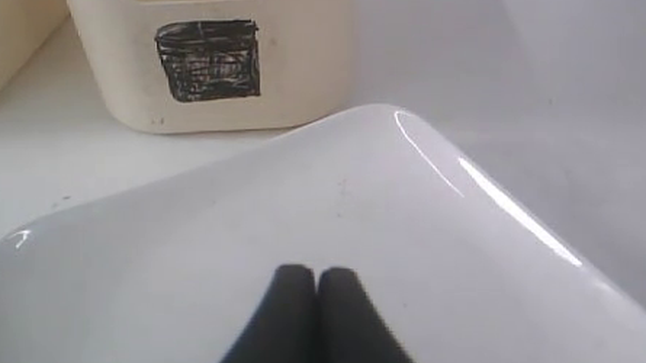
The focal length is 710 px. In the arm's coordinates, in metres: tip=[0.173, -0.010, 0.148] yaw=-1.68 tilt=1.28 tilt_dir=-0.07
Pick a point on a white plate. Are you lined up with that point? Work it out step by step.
White plate: pixel (431, 241)
Where the gripper would land, going straight down: below the picture
Error right in the picture ≈ 0.044 m
Error up in the picture ≈ 0.162 m
Picture right, in the arm's axes = (cos(yaw), sin(yaw)) = (cos(-1.68), sin(-1.68)) = (-0.109, -0.994)
Picture up, in the arm's axes = (-sin(yaw), cos(yaw)) = (0.994, -0.109)
Move = error right · picture right + error up · picture up = 0.044 · (-0.109, -0.994) + 0.162 · (0.994, -0.109) = (0.156, -0.061) m
Target = tip + move = (0.173, -0.010) + (0.156, -0.061) = (0.329, -0.071) m
Length of the move = √(0.156² + (-0.061)²) = 0.168 m
Lined up (within 0.02 m)? 0.168 ≥ 0.02, so no
